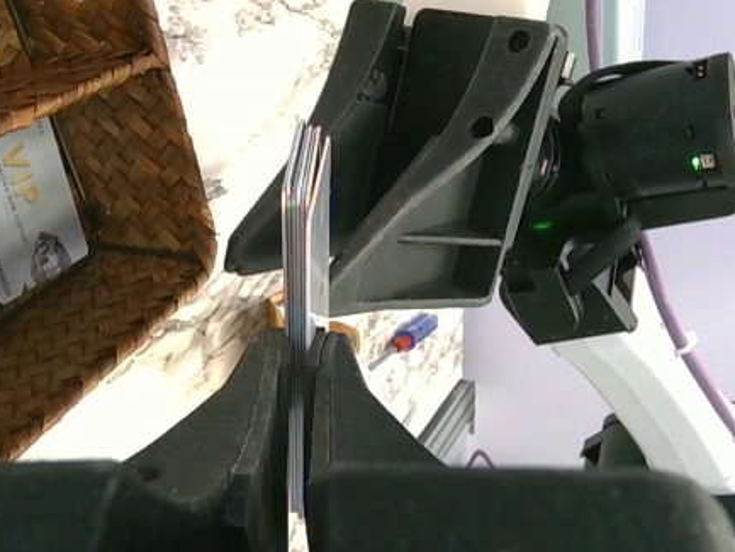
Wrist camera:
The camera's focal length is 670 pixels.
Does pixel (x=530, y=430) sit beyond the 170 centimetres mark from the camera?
No
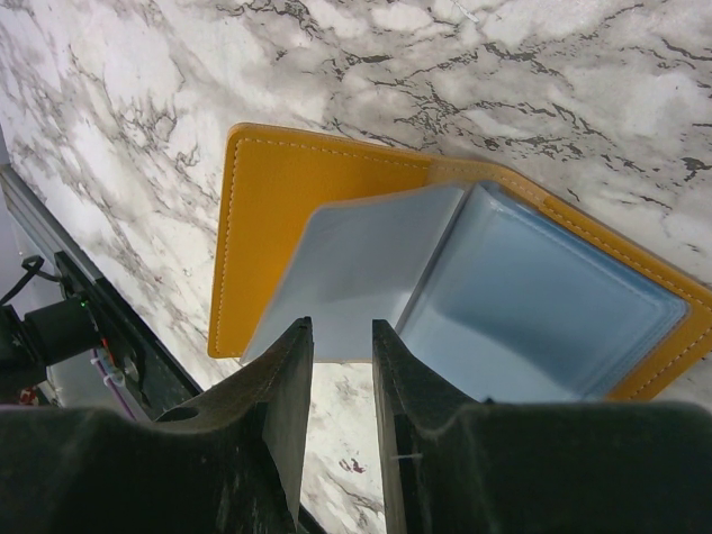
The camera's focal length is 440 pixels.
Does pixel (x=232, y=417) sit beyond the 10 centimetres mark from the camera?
No
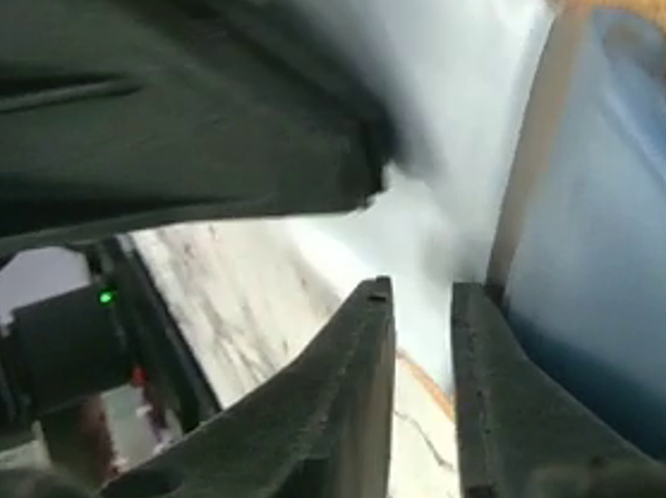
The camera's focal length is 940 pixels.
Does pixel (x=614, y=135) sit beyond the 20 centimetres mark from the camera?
No
